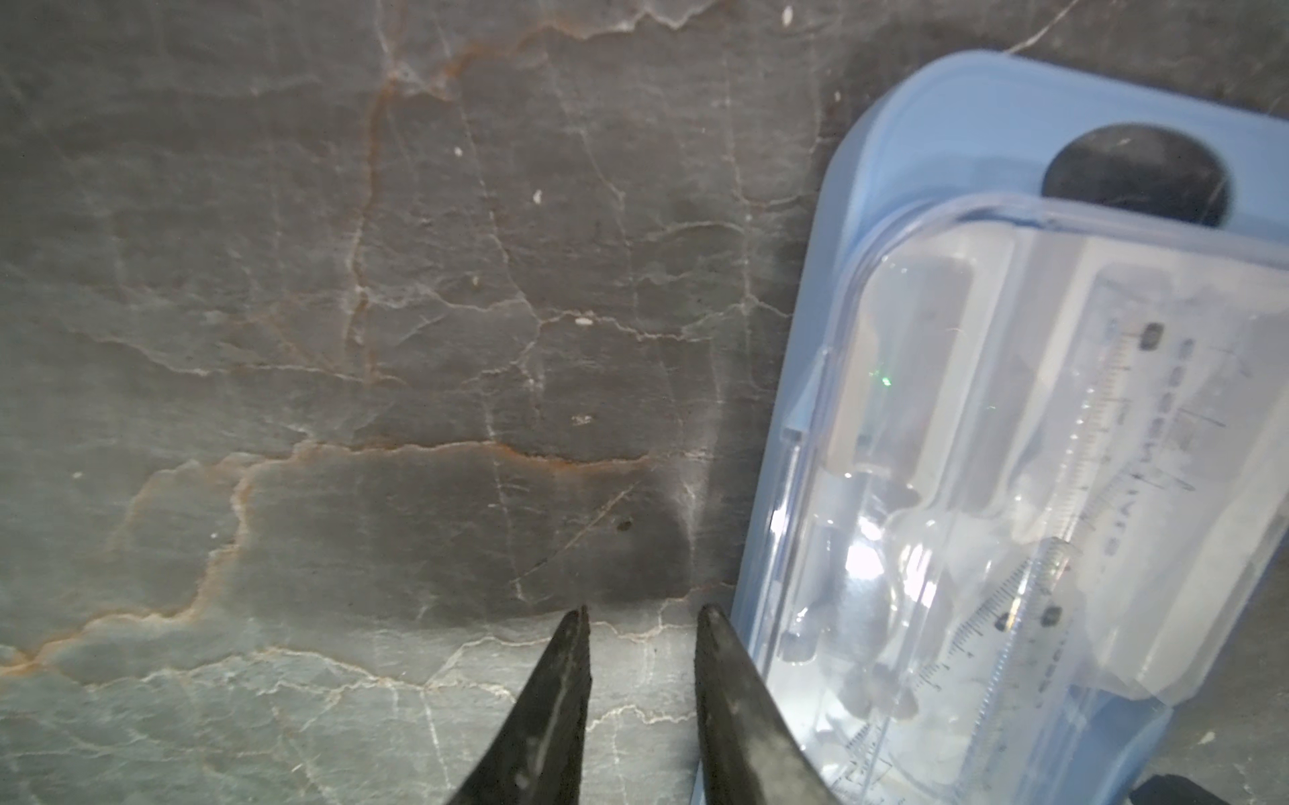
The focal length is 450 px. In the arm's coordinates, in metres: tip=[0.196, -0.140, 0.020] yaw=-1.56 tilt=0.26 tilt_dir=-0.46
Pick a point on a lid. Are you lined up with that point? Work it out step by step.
Lid: pixel (1112, 529)
Spot straight below the gripper: (637, 607)
Error right in the picture ≈ 0.090 m
Error up in the picture ≈ 0.025 m
Picture right, in the arm's axes = (cos(yaw), sin(yaw)) = (cos(-1.56), sin(-1.56)) = (0.011, -1.000)
Picture up, in the arm's axes = (-sin(yaw), cos(yaw)) = (1.000, 0.011)
Move = error right * picture right + error up * picture up = 0.090 * (0.011, -1.000) + 0.025 * (1.000, 0.011) = (0.026, -0.090) m
New position = tip + move = (0.196, -0.140) + (0.026, -0.090) = (0.222, -0.230) m
Distance to move = sqrt(0.026^2 + (-0.090)^2) = 0.094 m
Lined up (within 0.02 m)? 0.094 >= 0.02, so no
